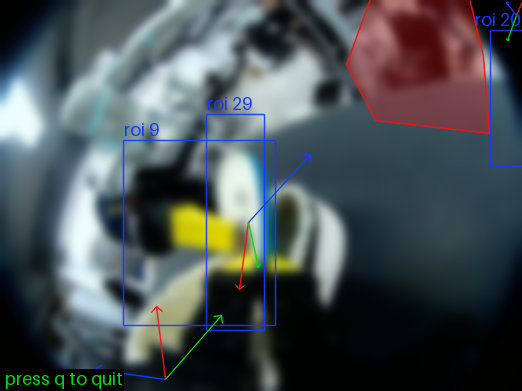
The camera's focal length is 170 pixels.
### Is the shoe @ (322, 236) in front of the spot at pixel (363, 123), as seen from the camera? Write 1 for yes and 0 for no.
1

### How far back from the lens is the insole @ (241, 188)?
11.2 cm.

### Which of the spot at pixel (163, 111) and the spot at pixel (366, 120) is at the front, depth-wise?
The spot at pixel (366, 120).

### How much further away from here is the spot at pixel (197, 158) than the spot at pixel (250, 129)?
35.1 cm.

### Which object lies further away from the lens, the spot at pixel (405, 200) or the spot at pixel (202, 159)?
The spot at pixel (202, 159).

